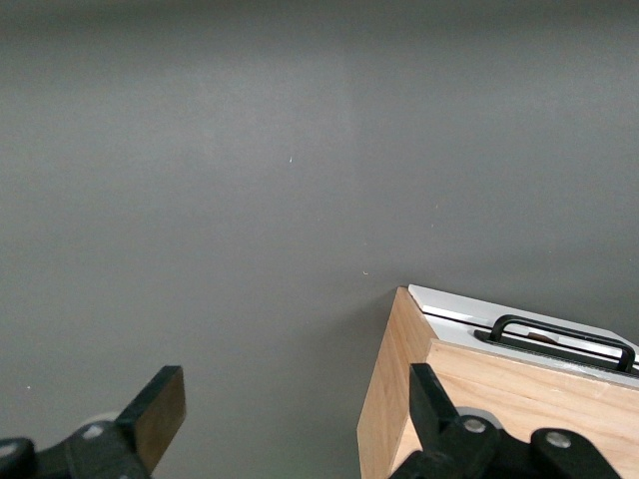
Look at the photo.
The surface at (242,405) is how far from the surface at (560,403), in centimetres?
roughly 46.3cm
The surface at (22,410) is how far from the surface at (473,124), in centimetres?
roughly 86.2cm
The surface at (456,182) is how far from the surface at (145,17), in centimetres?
roughly 50.6cm
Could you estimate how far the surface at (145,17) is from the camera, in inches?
roughly 21.4in
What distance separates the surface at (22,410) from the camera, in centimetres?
roughly 64.9cm
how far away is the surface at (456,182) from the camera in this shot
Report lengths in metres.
roughly 0.574m
